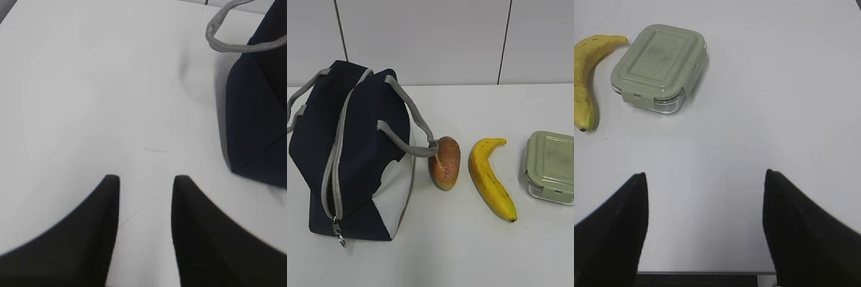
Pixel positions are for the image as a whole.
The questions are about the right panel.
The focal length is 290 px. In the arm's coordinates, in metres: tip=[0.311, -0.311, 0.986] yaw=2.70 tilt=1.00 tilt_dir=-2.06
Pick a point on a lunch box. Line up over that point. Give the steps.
Lunch box: pixel (660, 66)
Going straight down, the gripper lands at: (686, 272)
Offset right in the image ≈ -0.043 m
Offset up in the image ≈ 0.247 m
Image right, in the arm's axes = (cos(yaw), sin(yaw)) = (cos(2.70), sin(2.70)) = (-0.904, 0.427)
Image up, in the arm's axes = (-sin(yaw), cos(yaw)) = (-0.427, -0.904)
Move = offset right * image right + offset up * image up = -0.043 * (-0.904, 0.427) + 0.247 * (-0.427, -0.904) = (-0.067, -0.242) m
Goal = tip + move = (0.311, -0.311) + (-0.067, -0.242) = (0.244, -0.553) m
Distance to move = sqrt((-0.067)^2 + (-0.242)^2) = 0.251 m
Lined up to begin with (within 0.02 m)? 0.251 >= 0.02, so no
